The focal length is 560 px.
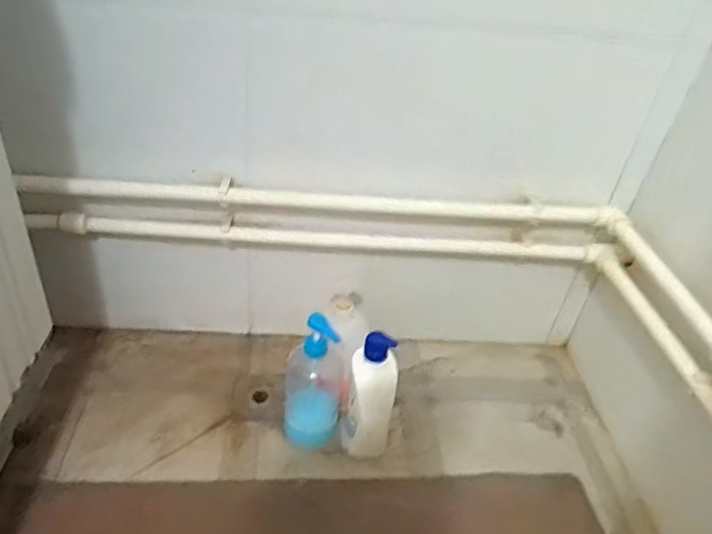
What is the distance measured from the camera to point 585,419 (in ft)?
3.416

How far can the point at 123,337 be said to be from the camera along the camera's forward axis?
42.15 inches

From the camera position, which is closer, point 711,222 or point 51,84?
point 51,84

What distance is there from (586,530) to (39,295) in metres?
0.875

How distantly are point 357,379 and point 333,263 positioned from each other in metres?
0.286

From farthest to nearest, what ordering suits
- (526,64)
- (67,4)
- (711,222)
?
(526,64) > (711,222) > (67,4)

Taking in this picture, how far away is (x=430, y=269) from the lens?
109.1cm

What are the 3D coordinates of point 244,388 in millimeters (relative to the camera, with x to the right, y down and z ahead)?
(-203, 220, 998)

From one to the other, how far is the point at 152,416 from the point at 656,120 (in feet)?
3.105

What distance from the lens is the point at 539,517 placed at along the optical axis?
0.851m

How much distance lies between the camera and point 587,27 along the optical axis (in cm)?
89.1

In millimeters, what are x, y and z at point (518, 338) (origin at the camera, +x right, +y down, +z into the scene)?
(330, 146, 1162)

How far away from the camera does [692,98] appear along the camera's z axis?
849 millimetres

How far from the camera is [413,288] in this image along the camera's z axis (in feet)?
3.659

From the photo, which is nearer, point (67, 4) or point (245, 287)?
point (67, 4)

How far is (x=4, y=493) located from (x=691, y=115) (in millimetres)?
1142

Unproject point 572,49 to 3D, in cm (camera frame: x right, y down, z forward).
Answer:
(34.2, -34.6, 90.9)

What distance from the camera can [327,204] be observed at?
988 mm

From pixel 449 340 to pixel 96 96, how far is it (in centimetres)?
80.1

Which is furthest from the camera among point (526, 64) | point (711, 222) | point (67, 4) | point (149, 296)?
point (149, 296)

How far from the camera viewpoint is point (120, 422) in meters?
0.925

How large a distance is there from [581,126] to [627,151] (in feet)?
0.274
